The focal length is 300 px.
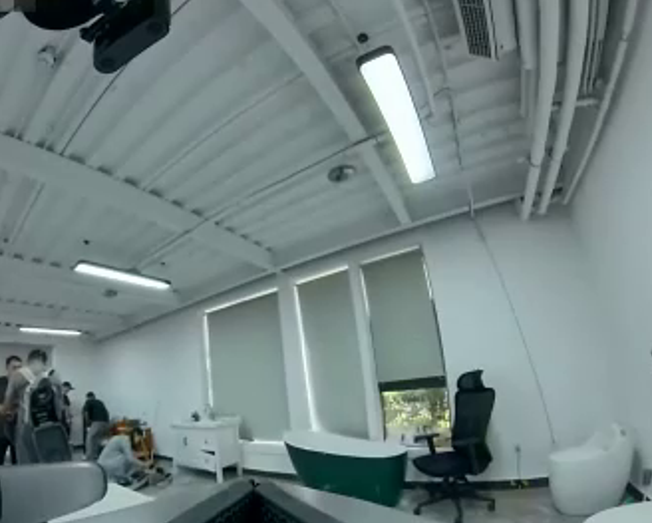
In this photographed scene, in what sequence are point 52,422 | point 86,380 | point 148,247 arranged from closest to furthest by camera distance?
point 52,422 < point 148,247 < point 86,380

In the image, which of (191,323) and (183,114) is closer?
(183,114)

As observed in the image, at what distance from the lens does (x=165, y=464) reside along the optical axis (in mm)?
3512

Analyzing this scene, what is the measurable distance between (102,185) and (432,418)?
3646 mm

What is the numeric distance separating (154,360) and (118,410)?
1647 millimetres

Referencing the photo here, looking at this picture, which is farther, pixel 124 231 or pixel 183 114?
pixel 124 231

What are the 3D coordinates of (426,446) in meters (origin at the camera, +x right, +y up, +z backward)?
(1.098, -1.780, -2.672)

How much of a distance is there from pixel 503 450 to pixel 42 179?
4306mm

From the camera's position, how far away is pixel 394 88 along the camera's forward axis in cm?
154.9

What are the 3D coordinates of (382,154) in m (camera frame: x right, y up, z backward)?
(0.463, 0.860, -2.487)

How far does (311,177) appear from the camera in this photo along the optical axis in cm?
261.7

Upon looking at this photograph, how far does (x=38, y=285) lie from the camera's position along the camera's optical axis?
3.014 m

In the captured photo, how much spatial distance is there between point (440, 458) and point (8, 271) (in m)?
4.987

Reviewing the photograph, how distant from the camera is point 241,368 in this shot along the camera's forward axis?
3.853 m

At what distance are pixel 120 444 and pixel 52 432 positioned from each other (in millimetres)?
1340

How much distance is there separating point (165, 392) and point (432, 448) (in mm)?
4194

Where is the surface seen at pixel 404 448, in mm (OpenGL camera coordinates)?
(769, -1594, -2354)

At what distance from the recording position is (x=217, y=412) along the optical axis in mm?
3810

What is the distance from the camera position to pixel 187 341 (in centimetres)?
434.8

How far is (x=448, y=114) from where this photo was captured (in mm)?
2168

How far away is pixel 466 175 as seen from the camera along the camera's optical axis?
9.470ft

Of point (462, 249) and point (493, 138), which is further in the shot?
point (462, 249)

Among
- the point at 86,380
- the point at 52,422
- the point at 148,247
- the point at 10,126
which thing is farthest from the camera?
the point at 86,380
